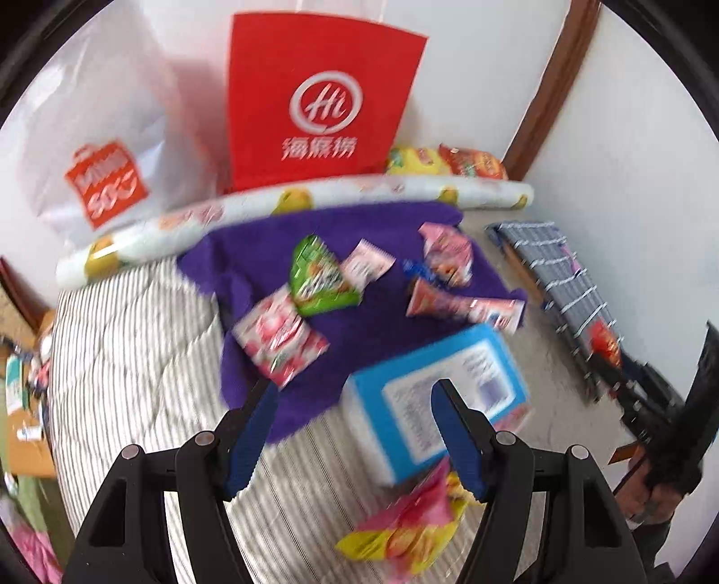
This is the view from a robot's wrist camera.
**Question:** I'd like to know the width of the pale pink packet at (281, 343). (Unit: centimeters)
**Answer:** around 5.9 cm

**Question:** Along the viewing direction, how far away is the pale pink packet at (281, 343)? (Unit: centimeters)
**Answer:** around 23.8 cm

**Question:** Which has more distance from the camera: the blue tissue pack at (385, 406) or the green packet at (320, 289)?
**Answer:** the green packet

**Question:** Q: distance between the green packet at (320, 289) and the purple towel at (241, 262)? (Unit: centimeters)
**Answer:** around 10.3 cm

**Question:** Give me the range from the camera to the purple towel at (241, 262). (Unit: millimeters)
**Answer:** around 289 mm

